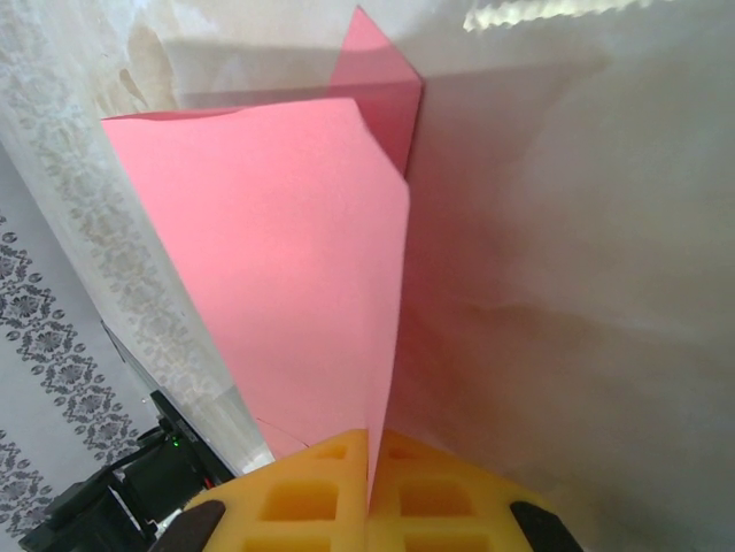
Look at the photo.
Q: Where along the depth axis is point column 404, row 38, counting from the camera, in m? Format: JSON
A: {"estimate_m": 0.055}
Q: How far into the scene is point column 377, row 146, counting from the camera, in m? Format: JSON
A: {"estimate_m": 0.063}
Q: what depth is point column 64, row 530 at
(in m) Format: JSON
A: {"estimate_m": 0.344}
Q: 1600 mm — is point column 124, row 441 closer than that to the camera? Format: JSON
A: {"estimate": true}
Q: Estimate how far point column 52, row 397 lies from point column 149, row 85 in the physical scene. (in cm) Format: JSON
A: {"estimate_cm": 67.2}
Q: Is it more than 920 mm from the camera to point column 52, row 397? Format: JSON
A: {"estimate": false}
